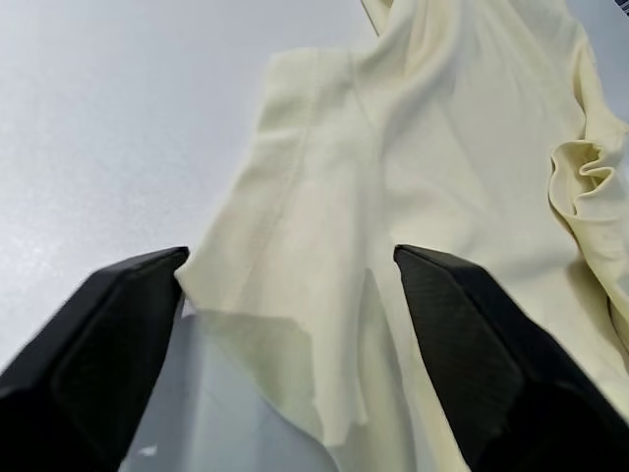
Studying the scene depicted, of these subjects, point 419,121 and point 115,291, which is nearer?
point 115,291

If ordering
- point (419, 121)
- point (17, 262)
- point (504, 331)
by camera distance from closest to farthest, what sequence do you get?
point (504, 331), point (17, 262), point (419, 121)

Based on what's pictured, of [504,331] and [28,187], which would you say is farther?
[28,187]

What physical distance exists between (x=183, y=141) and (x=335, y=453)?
12.4cm

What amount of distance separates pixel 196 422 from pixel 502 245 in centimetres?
16.5

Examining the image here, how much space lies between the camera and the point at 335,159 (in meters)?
0.128

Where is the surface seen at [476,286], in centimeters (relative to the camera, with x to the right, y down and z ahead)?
(3.5, 0.8, 6.5)

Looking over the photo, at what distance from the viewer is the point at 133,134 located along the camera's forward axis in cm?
11.0

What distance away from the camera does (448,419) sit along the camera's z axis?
0.232 feet

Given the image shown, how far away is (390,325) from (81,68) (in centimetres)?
15.3

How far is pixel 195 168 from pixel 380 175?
0.263 ft

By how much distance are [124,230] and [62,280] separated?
2.3cm

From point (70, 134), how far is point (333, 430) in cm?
13.3

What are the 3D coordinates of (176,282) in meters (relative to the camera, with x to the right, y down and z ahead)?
(-0.039, 0.009, 0.084)

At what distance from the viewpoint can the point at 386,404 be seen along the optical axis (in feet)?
0.344

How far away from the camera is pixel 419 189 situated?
15.1 centimetres

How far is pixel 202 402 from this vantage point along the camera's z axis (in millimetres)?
89

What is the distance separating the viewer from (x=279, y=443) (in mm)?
92

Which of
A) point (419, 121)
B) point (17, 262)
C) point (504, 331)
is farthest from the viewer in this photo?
point (419, 121)

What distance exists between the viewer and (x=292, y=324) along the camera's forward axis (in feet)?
0.324

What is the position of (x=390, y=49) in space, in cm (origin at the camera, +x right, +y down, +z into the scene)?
(4.3, -11.3, 16.8)

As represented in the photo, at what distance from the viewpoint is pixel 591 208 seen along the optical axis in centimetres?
19.5

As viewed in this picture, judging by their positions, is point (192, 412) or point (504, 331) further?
point (192, 412)
